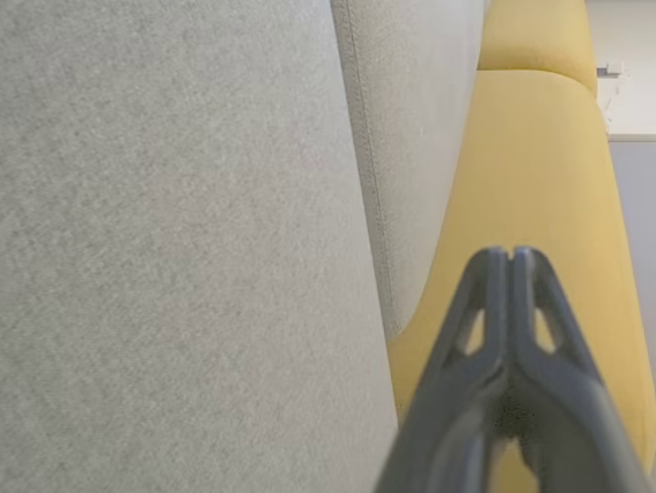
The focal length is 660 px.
The point at (553,15) vs the point at (342,436), which is nearer the lens?
The point at (342,436).

What's the camera depth reading for the point at (461,90)?
~108.8 cm.

Looking at this photo, would you say the point at (177,44) is nearer to the camera than the point at (628,115)?
Yes.

